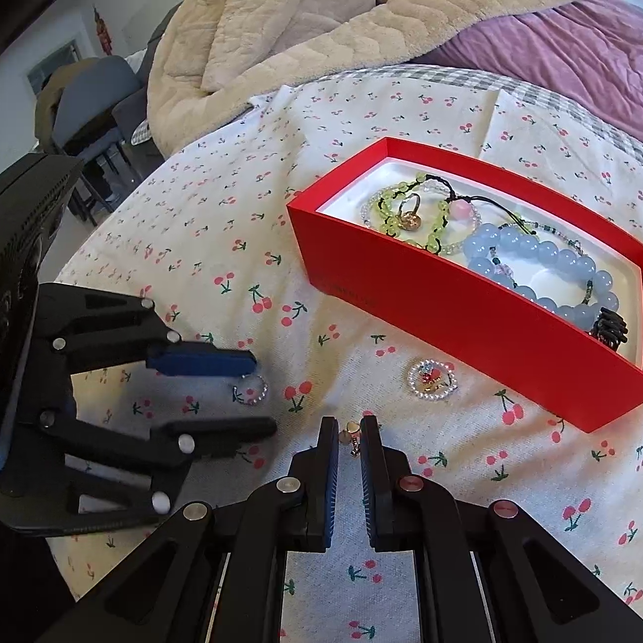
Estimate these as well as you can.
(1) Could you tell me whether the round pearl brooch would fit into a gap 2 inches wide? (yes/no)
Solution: yes
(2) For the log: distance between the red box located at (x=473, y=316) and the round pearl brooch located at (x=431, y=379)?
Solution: approx. 1.5 inches
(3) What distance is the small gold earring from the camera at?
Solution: approx. 5.2 inches
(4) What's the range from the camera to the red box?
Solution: approx. 4.4 inches
